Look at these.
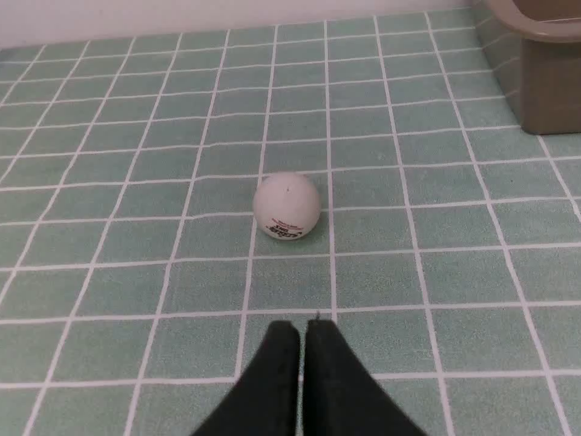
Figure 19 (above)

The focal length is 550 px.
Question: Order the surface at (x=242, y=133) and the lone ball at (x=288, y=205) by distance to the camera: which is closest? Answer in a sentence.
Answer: The nearer one is the lone ball at (x=288, y=205).

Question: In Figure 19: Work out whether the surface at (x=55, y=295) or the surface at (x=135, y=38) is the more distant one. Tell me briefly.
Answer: The surface at (x=135, y=38), by depth.

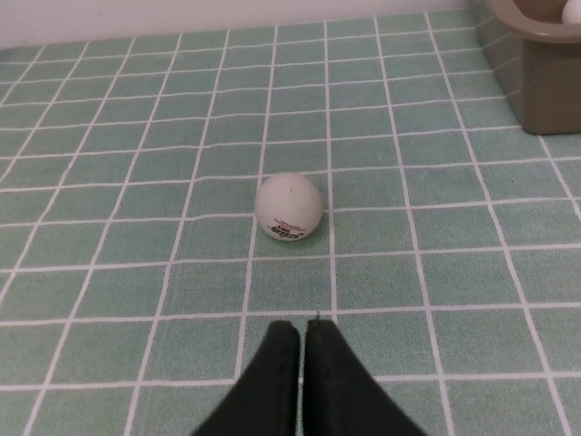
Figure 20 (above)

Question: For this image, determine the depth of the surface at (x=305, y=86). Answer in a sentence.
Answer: Its depth is about 47.3 centimetres.

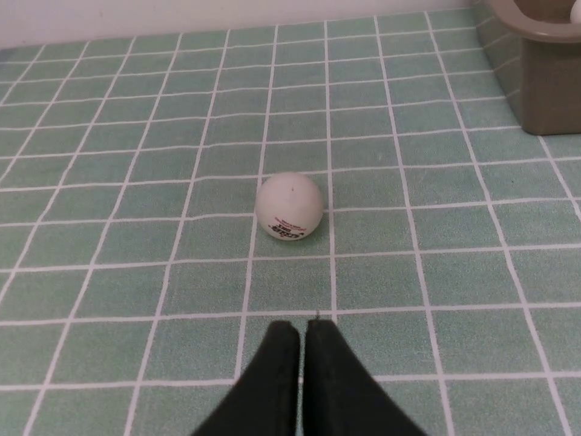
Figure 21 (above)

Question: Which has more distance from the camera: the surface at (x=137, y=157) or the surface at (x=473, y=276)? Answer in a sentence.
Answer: The surface at (x=137, y=157) lies farther out.

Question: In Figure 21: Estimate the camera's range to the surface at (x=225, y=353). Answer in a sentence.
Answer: It's 28.0 centimetres away.

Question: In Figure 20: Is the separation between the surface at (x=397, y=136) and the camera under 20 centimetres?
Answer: no

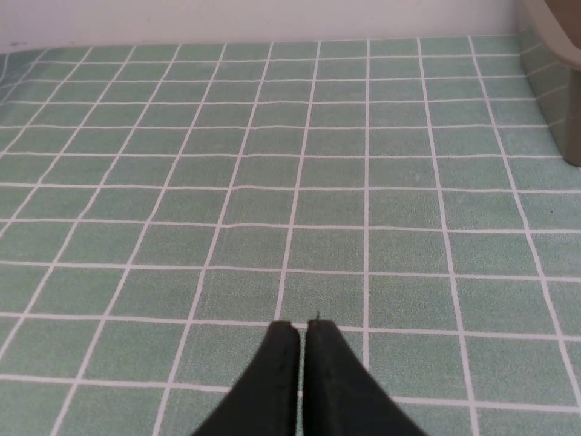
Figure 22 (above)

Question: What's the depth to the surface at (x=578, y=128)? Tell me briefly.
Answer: Looks like 36.6 centimetres.

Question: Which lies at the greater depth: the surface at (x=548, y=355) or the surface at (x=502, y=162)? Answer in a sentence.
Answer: The surface at (x=502, y=162) is more distant.

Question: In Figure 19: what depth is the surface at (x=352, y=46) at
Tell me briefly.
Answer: Approximately 52.1 centimetres.

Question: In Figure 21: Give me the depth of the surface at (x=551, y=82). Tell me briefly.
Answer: 35.4 centimetres, roughly.

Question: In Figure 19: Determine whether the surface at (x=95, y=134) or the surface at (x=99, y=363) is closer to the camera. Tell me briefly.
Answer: Closer: the surface at (x=99, y=363)

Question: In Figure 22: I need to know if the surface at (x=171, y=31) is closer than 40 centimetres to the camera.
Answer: no

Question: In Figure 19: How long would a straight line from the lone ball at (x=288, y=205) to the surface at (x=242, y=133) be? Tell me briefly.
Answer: Just about 13.8 centimetres.

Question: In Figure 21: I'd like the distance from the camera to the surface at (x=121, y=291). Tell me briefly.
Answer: Roughly 31.8 centimetres.

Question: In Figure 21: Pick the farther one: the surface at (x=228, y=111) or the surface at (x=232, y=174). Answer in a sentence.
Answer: My answer is the surface at (x=228, y=111).

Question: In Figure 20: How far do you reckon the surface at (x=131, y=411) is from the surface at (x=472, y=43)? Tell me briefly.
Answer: approx 42.5 centimetres

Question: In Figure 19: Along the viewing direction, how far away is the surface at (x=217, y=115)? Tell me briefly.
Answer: Close to 45.2 centimetres.

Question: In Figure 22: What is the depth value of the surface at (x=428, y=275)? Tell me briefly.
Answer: Approximately 32.0 centimetres.

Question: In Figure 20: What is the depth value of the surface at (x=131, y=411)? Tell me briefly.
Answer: 26.1 centimetres or so.

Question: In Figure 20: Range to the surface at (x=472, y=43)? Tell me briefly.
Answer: 50.3 centimetres.

